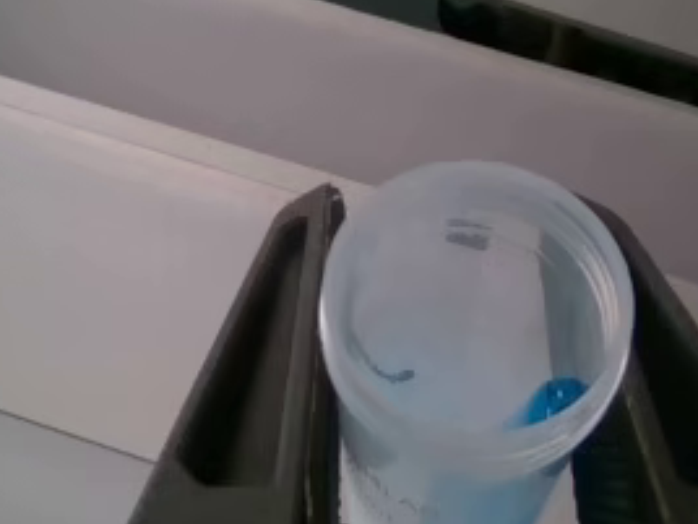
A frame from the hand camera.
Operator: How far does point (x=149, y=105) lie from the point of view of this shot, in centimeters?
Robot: That's 110.2 cm.
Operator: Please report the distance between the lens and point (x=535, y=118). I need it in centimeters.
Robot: Roughly 99.6 cm from the viewpoint.
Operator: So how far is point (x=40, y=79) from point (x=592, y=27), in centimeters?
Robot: 86.7 cm or so.
